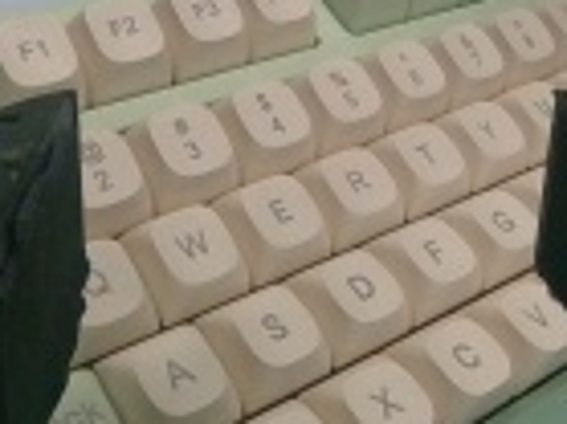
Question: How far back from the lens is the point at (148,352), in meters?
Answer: 0.136 m

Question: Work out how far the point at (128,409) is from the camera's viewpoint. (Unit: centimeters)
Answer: 13.1 cm

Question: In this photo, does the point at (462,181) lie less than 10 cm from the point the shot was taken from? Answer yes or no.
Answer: no

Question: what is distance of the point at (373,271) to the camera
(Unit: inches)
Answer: 6.3 in

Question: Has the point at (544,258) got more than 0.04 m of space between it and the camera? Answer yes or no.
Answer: yes

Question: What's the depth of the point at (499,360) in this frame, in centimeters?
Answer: 15.5 cm

